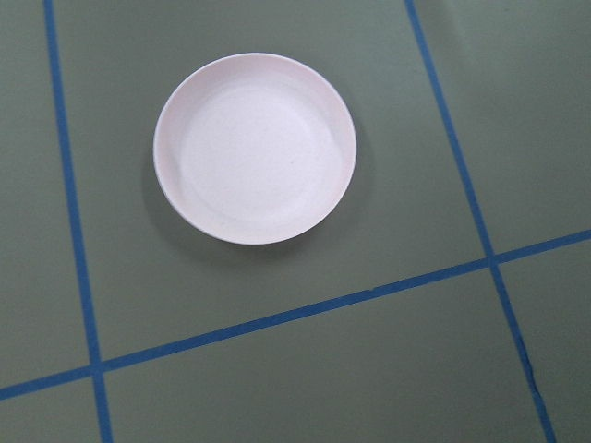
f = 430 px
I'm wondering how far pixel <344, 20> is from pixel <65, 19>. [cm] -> 30.7 centimeters
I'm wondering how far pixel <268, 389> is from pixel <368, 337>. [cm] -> 11.0 centimeters
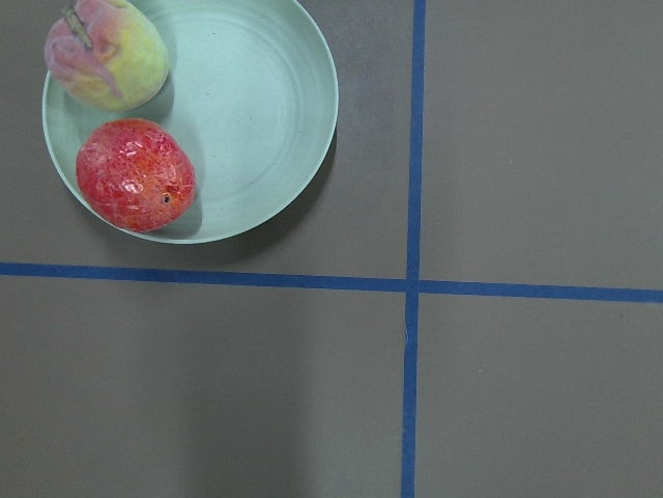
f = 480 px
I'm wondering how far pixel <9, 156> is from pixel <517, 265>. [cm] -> 42.4 centimeters
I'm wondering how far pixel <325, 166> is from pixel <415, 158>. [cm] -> 7.5 centimeters
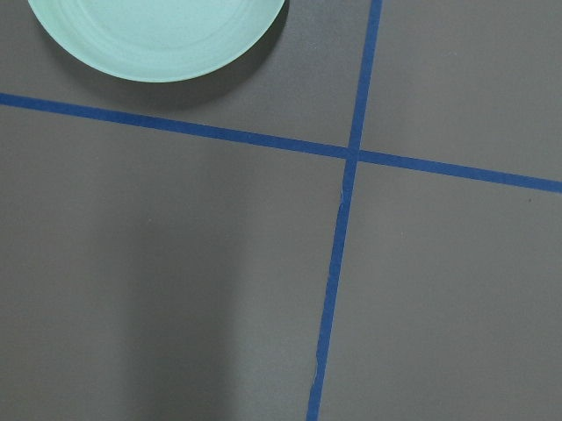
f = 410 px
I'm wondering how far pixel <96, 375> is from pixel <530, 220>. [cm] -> 41.4 centimeters
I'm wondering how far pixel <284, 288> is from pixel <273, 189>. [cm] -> 8.8 centimeters
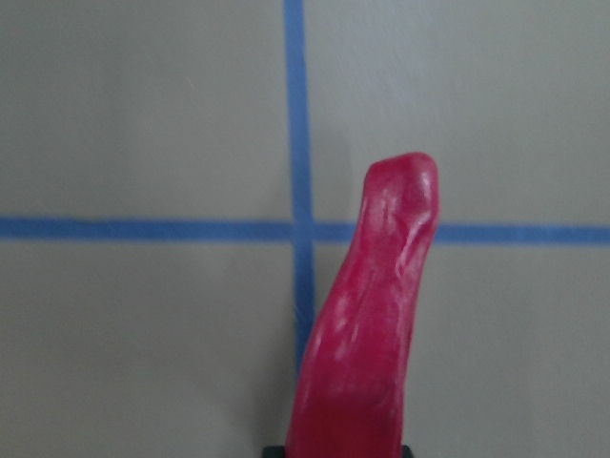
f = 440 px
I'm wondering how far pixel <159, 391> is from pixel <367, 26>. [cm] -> 20.5 centimeters
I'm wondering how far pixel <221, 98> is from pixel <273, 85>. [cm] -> 2.6 centimeters
